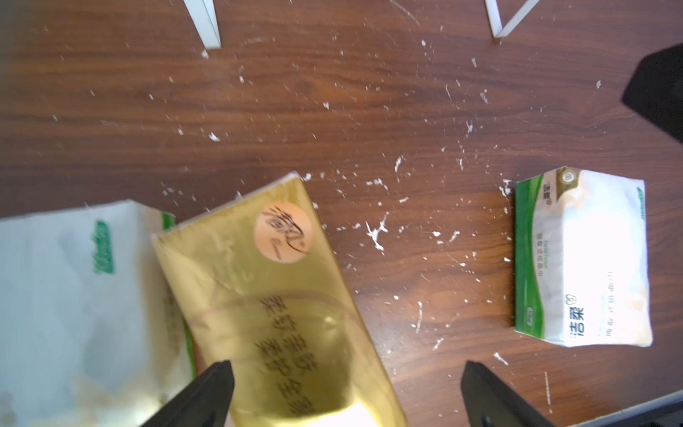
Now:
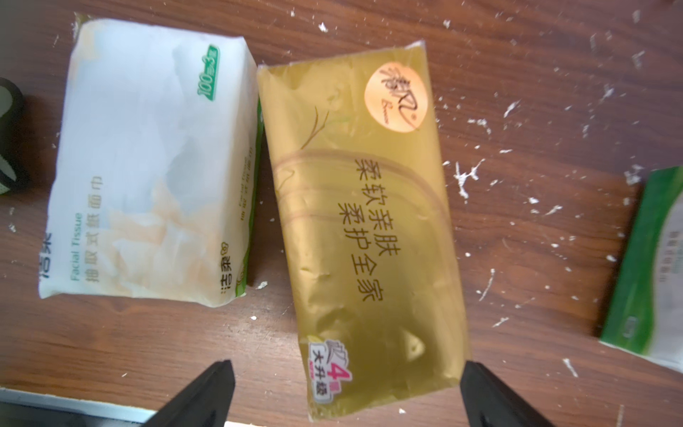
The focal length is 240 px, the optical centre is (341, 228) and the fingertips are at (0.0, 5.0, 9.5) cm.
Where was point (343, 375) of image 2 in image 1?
out of view
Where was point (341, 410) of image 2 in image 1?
out of view
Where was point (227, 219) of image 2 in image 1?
[158, 374]
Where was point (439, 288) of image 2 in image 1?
[360, 379]
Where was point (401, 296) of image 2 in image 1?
[329, 401]
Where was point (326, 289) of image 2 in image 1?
[263, 419]
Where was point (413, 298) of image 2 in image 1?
[340, 399]
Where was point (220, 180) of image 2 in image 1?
[141, 343]
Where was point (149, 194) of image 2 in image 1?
[68, 390]
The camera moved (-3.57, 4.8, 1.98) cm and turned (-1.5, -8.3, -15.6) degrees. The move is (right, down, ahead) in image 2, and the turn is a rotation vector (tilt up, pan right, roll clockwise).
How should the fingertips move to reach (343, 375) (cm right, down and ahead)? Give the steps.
Match in image 1: out of view, so can't triangulate
Estimated depth ≈ 9.7 cm
Right of the camera ≈ 0.1 cm
Down from the camera ≈ 5.5 cm
Offset = (right, down, depth) − fingertips = (0.1, 5.5, 9.7) − (0.0, 5.0, 9.5) = (0.1, 0.5, 0.2) cm
Between the fingers? yes
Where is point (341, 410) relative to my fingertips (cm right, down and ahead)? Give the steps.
Match in image 1: out of view, so can't triangulate
Estimated depth ≈ 9.6 cm
Right of the camera ≈ 0.0 cm
Down from the camera ≈ 6.8 cm
Offset = (right, down, depth) − fingertips = (0.0, 6.8, 9.6) − (0.0, 5.0, 9.5) = (0.0, 1.8, 0.1) cm
Between the fingers? maybe
